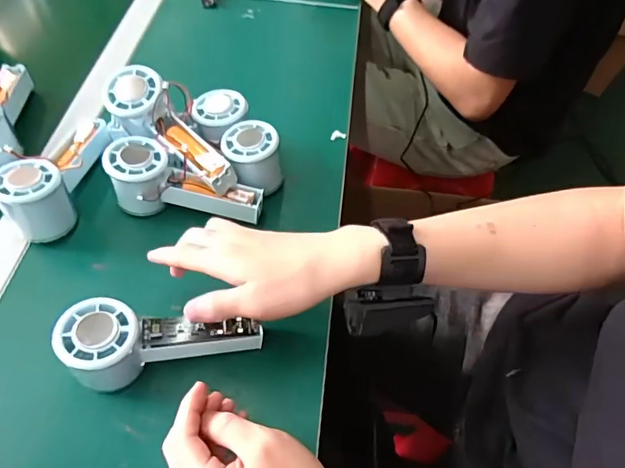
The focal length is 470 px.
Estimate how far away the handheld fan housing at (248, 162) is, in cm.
48.1
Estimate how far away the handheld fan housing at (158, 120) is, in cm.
45.5
